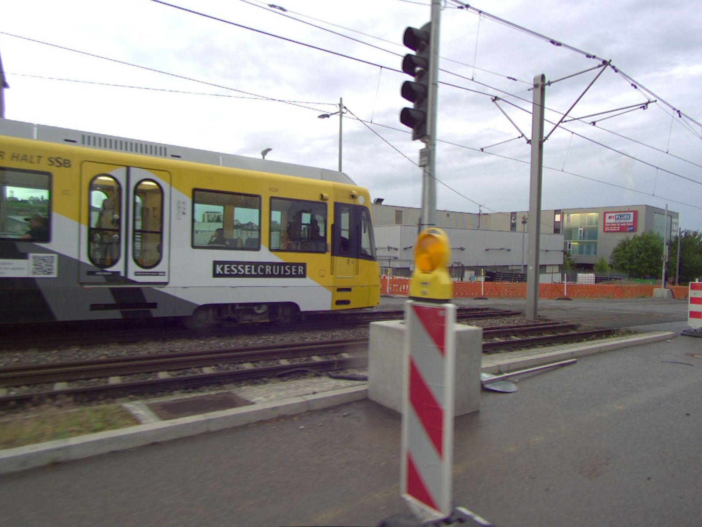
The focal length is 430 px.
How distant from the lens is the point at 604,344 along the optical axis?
847 cm

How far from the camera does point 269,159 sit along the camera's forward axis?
9.80m

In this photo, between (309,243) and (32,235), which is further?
(309,243)

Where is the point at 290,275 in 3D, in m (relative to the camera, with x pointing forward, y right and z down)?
(9.76, -1.39, 0.26)

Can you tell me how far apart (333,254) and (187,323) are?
145 inches

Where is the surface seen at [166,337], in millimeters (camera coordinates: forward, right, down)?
(7946, -3481, 1335)

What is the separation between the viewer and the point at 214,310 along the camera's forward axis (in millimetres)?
9122

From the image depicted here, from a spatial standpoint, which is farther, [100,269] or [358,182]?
[358,182]

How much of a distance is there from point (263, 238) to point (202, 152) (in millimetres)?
2139

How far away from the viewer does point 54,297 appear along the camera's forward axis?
7198mm

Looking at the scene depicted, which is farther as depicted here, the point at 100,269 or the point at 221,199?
the point at 221,199

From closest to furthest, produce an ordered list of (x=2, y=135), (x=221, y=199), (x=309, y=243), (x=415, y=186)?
(x=415, y=186) < (x=2, y=135) < (x=309, y=243) < (x=221, y=199)

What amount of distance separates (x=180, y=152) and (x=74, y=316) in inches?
165

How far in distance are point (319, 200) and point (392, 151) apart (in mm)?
5676

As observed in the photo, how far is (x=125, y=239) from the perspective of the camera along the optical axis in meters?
7.82

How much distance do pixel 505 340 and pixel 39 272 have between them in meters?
9.05

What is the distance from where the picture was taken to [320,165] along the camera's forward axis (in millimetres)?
10551

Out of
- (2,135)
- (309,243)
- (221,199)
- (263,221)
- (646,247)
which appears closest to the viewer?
(2,135)

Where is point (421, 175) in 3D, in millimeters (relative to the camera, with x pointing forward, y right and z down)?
(4498, 720, -871)

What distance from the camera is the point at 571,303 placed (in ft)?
60.3

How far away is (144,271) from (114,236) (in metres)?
0.80

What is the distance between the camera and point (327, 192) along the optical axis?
10.3 metres

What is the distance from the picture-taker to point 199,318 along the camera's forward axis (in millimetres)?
8959
